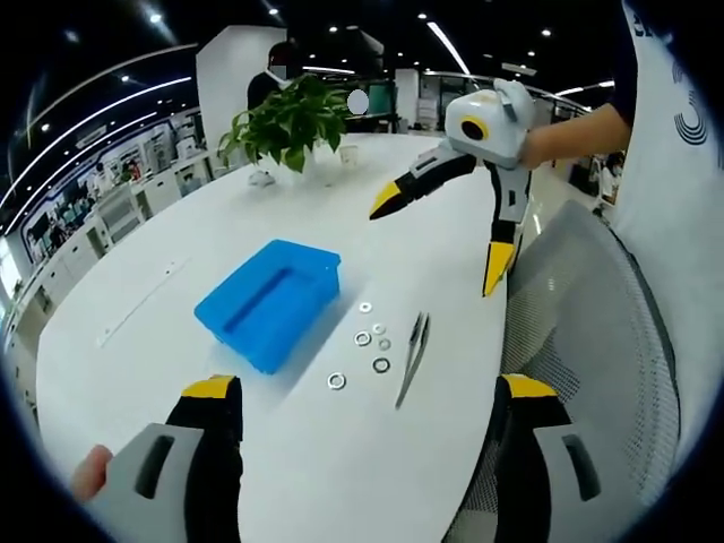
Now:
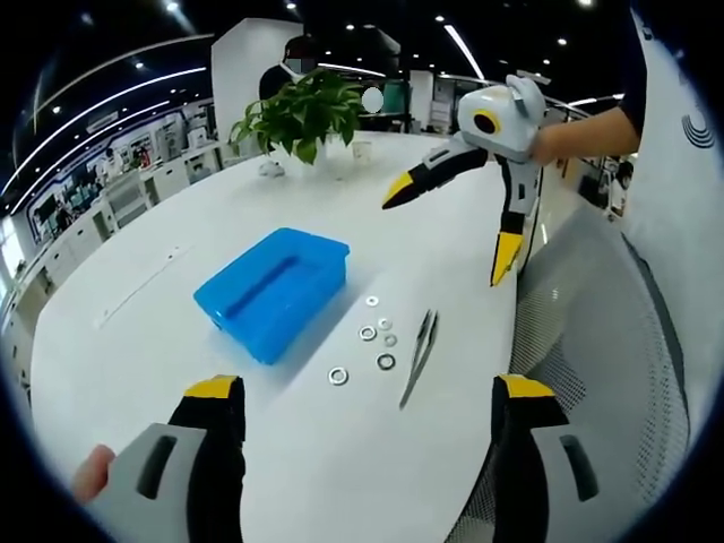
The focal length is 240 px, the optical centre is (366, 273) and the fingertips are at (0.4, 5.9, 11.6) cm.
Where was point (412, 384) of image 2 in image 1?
[406, 386]
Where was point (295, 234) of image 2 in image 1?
[288, 246]
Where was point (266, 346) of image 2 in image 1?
[266, 357]
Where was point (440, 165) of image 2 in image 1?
[427, 173]
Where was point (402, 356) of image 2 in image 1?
[396, 359]
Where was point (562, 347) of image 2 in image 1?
[555, 341]
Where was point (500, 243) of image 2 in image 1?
[491, 253]
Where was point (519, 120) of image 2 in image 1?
[508, 125]
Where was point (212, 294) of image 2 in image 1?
[211, 309]
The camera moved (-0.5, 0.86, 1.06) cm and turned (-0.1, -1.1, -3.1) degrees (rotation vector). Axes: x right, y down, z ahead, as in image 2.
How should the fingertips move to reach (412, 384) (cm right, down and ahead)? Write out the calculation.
Match in image 1: (406, 386)
Lens distortion: small
Without the rotation = (406, 386) rotated by (0.1, 1.1, 3.1) degrees = (405, 388)
Parallax in x = 405 - 412 = -7 px, too small to triangulate
Depth by eye ≈ 20.8 cm
Right of the camera ≈ 4.3 cm
Down from the camera ≈ 10.6 cm
Offset = (right, down, depth) - fingertips = (4.3, 10.6, 20.8) - (0.4, 5.9, 11.6) = (3.9, 4.7, 9.2) cm
Between the fingers? no
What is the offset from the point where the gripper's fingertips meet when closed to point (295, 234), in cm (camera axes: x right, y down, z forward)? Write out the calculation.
Match in image 1: (288, 246)
Lens distortion: small
Without the rotation = (288, 246) rotated by (0.1, 1.1, 3.1) degrees = (295, 242)
Parallax in y = 242 - 234 = 8 px, too small to triangulate
Depth by eye ≈ 32.9 cm
Right of the camera ≈ -10.2 cm
Down from the camera ≈ -5.6 cm
Offset = (right, down, depth) - fingertips = (-10.2, -5.6, 32.9) - (0.4, 5.9, 11.6) = (-10.6, -11.5, 21.3) cm
Between the fingers? no
